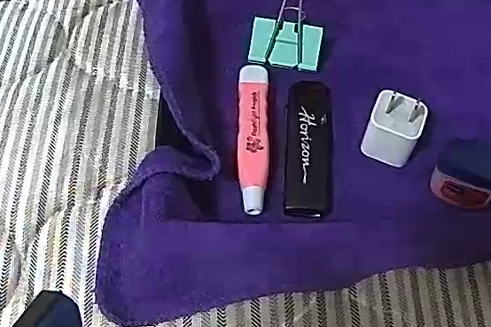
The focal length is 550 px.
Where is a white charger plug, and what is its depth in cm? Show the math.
Position in the image: (393, 129)
Opposite edges: (382, 163), (406, 95)
Apparent size = sqrt((406 - 382)^2 + (163 - 95)^2) = 72 px
Real size: about 3.8 cm
Distance = focal length * real size / apparent size = 550 * 3.8 / 72 = 29.0 cm
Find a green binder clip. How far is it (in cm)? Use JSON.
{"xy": [286, 42], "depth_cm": 31.7}
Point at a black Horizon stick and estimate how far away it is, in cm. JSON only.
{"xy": [308, 160], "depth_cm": 27.6}
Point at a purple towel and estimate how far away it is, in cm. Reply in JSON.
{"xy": [406, 245], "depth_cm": 23.8}
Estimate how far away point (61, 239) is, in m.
0.25
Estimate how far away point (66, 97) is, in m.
0.30
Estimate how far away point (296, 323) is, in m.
0.24
